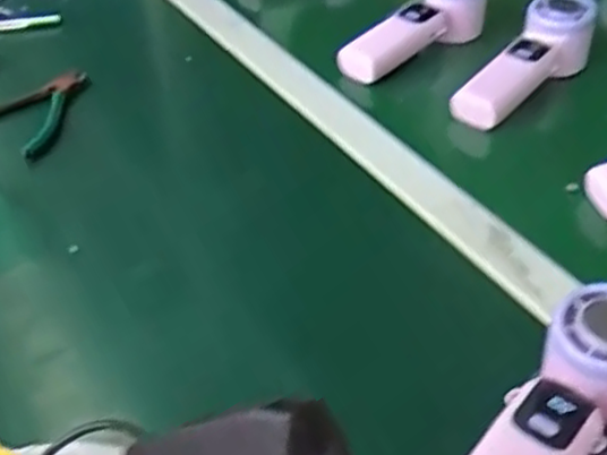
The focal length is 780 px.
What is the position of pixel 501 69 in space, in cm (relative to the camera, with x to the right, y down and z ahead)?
(16.4, -13.1, 64.7)

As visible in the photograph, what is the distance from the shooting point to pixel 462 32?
2.370 feet

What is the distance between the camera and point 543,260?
1.655 ft

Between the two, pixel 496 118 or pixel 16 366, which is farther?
pixel 496 118

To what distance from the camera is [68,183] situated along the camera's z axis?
1.893 feet

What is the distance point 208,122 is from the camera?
61.8 centimetres

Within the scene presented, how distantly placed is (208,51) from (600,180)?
0.356 metres

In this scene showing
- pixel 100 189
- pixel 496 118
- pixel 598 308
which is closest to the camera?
pixel 598 308

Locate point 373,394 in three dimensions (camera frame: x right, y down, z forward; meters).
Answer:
(0.055, 0.133, 0.614)

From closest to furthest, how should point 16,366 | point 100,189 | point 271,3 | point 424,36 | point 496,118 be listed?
1. point 16,366
2. point 100,189
3. point 496,118
4. point 424,36
5. point 271,3

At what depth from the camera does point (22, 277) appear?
1.646ft

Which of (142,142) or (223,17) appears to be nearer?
(142,142)

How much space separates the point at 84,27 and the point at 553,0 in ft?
1.470

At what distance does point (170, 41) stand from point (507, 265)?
1.284 feet

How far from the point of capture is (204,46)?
0.713 m

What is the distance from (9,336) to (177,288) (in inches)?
4.39

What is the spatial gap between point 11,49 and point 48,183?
221mm

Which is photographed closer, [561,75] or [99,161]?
[99,161]

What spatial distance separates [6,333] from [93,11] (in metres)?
0.416

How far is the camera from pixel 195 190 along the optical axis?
56.2cm

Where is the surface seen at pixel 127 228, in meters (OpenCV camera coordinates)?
(-0.120, 0.001, 0.536)

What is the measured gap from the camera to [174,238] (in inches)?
21.25

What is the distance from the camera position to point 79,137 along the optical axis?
623 millimetres
